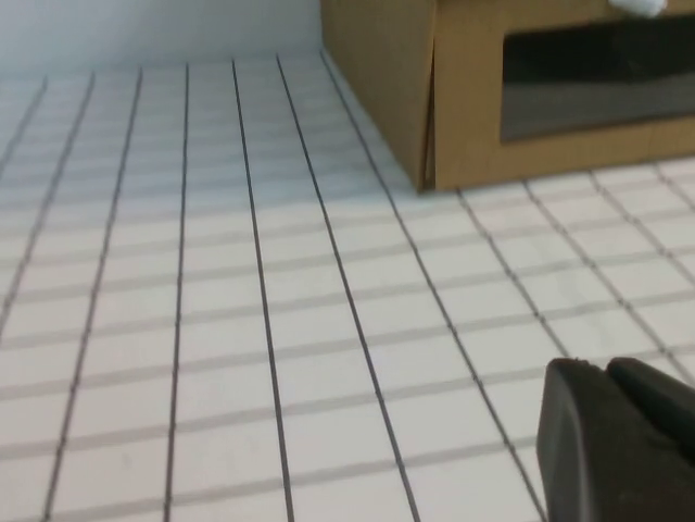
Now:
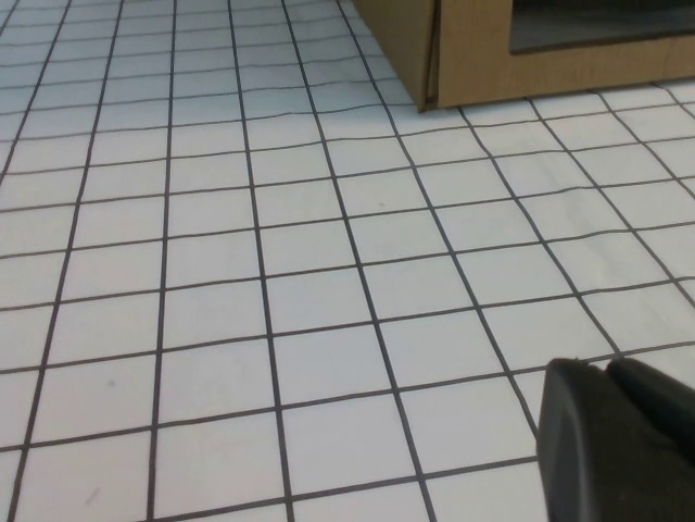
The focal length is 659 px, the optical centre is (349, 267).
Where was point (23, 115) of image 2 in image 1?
[41, 208]
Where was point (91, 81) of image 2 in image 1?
[107, 173]
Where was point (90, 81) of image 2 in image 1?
[106, 173]
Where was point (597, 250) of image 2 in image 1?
[592, 324]
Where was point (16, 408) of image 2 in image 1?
[35, 491]
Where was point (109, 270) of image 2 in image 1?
[124, 353]
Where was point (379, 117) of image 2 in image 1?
[380, 199]
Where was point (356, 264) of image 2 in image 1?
[361, 342]
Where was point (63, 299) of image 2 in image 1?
[82, 383]
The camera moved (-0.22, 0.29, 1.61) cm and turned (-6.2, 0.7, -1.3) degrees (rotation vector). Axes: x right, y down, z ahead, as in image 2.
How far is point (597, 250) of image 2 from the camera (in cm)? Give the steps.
In image 1: (592, 324)
Lens distortion: small
Without the rotation = (592, 324) rotated by (6.2, -0.7, 1.3) degrees = (581, 258)
Disparity in x = 581 − 597 = -16 px
Pixels from centre = 581 − 349 = 232 px
Depth = (focal length × move right − pixels from centre × move ahead) / disparity = (659 × (-0.22) − 232 × 1.61) / (-16) = (-144.98 − 373.52) / (-16) = -518.5 / (-16) = 32.4 cm
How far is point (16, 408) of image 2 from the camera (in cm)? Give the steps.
In image 1: (35, 491)
Lens distortion: small
Without the rotation = (35, 491) rotated by (6.2, -0.7, 1.3) degrees = (30, 408)
Disparity in x = 30 − 16 = 14 px
Pixels from centre = 30 − 349 = -319 px
Depth = (focal length × move right − pixels from centre × move ahead) / disparity = (659 × (-0.22) − (-319) × 1.61) / 14 = (-144.98 − (-513.59)) / 14 = 368.61 / 14 = 26.3 cm
